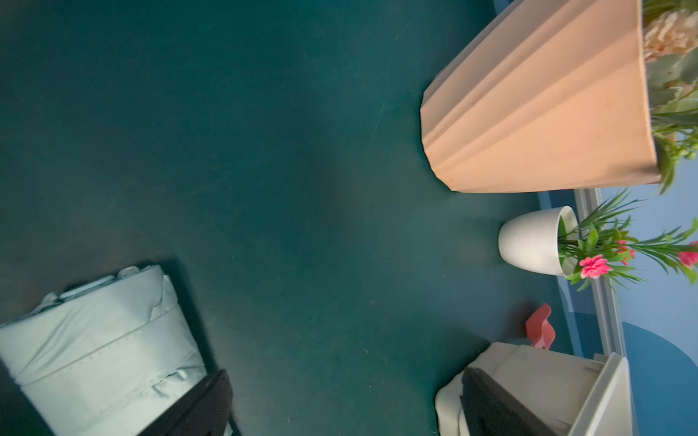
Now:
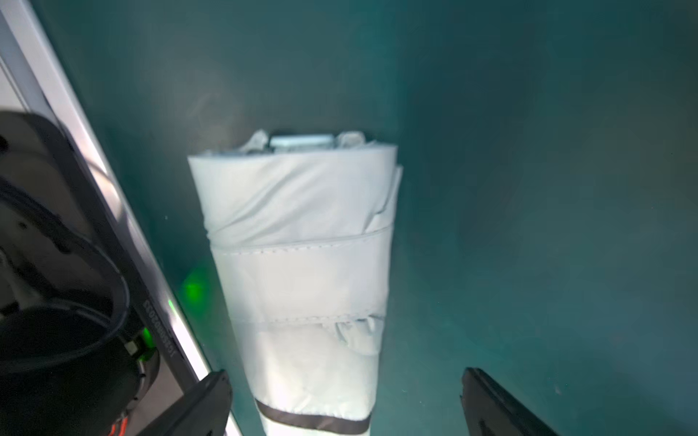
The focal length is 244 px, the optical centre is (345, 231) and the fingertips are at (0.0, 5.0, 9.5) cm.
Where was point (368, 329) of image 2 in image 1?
[180, 378]
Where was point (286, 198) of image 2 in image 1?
[78, 325]
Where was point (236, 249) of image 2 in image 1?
[46, 377]
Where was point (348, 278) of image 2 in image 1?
[148, 352]
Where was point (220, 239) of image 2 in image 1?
[27, 377]
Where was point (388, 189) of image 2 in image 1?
[160, 289]
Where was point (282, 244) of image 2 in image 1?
[86, 355]
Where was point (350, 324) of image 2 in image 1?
[163, 381]
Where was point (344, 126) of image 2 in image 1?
[125, 264]
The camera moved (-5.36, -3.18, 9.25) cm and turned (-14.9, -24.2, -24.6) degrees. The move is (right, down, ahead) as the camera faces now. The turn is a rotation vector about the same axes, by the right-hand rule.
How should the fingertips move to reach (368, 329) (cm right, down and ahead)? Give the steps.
Match in image 1: (180, 378)
Lens distortion: small
Without the rotation = (180, 378) rotated by (14.9, 24.2, 24.6) degrees = (285, 244)
Parallax in y = 244 - 329 = -85 px
Pixels from centre = 244 - 231 = 13 px
Depth = (focal length * move down - pixels from centre * move ahead) / parallax = (244 * (-3.18) - 13 * 9.25) / (-85) = (-775.92 - 120.25) / (-85) = -896.17 / (-85) = 10.5 cm
Right of the camera ~ 1.0 cm
Down from the camera ~ 3.9 cm
From the fingertips = (right, down, depth) - fingertips = (1.0, 3.9, 10.5) - (0.0, 5.0, 9.5) = (1.0, -1.1, 1.0) cm
Would closing now pinch that exact spot? maybe
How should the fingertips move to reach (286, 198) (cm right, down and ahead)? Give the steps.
Match in image 1: (78, 325)
Lens distortion: small
Without the rotation = (78, 325) rotated by (14.9, 24.2, 24.6) degrees = (241, 176)
Parallax in x = 241 - 286 = -45 px
Pixels from centre = 241 - 345 = -104 px
Depth = (focal length * move right - pixels from centre * move ahead) / parallax = (244 * (-5.36) - (-104) * 9.25) / (-45) = (-1307.84 - (-962)) / (-45) = -345.84 / (-45) = 7.7 cm
Right of the camera = (x - centre x) * depth / focal length = (286 - 345) * 7.7 / 244 = -1.9 cm
Down from the camera = (y - centre y) * depth / focal length = (198 - 231) * 7.7 / 244 = -1.0 cm
From the fingertips = (right, down, depth) - fingertips = (-1.9, -1.0, 7.7) - (0.0, 5.0, 9.5) = (-1.9, -6.0, -1.8) cm
Would closing now pinch that exact spot? no
